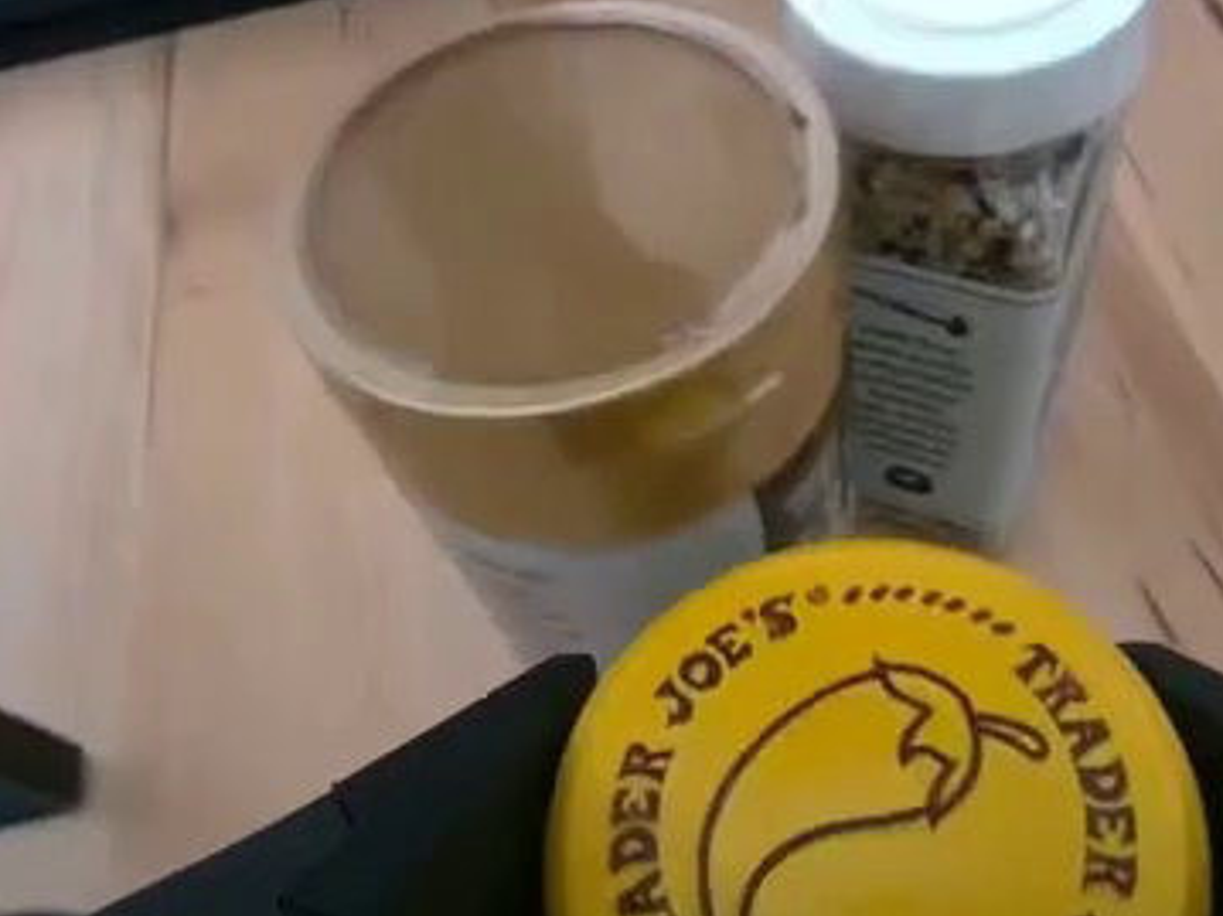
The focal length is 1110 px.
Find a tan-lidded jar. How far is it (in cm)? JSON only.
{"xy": [574, 291], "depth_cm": 10.7}
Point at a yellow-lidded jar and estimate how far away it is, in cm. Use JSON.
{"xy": [880, 829], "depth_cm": 7.6}
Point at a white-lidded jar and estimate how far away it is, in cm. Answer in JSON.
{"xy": [965, 86], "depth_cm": 12.1}
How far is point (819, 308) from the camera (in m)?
0.108
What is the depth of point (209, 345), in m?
0.255
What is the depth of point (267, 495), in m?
0.231
